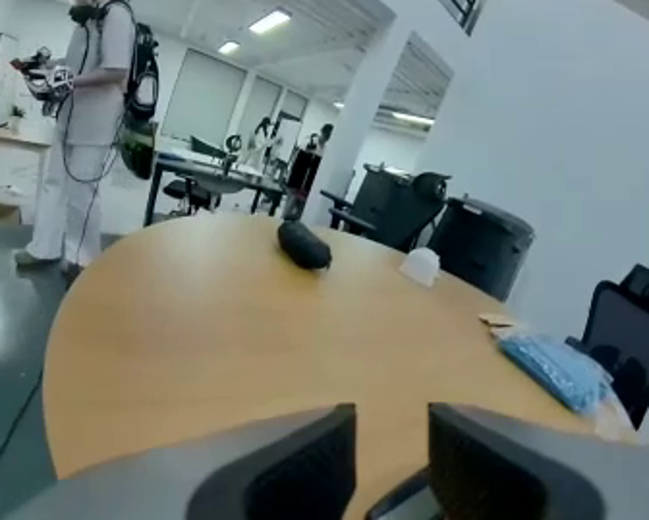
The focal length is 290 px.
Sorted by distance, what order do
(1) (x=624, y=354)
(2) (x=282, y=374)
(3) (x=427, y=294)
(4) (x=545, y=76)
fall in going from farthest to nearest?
(4) (x=545, y=76) → (1) (x=624, y=354) → (3) (x=427, y=294) → (2) (x=282, y=374)

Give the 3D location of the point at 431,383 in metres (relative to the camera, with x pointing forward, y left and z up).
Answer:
(0.338, -0.133, -0.161)

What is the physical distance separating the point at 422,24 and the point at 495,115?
108.6 centimetres

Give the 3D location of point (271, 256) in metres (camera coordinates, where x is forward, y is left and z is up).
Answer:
(0.574, 0.103, 0.007)

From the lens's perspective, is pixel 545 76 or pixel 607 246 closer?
pixel 607 246

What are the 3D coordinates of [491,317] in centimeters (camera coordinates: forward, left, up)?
(61.4, -39.7, -14.3)

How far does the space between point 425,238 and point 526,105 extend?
1484 mm

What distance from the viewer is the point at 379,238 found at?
5.420 ft

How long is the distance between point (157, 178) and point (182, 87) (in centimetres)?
410.3

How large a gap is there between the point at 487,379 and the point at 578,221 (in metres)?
2.008

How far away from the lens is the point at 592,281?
1466 mm

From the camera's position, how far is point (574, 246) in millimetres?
1579

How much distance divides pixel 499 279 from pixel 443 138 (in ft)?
5.842

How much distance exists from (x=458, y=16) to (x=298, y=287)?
365.4cm

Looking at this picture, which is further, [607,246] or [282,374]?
[607,246]

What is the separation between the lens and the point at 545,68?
1747 millimetres

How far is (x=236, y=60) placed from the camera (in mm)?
4890

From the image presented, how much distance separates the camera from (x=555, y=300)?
1.660 meters

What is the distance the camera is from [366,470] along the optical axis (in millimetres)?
208

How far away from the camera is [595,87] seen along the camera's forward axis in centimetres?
141.6

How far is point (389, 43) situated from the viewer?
82.76 inches

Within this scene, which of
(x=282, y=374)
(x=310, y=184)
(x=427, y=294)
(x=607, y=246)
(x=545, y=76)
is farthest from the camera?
(x=310, y=184)

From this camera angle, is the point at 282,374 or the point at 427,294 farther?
the point at 427,294
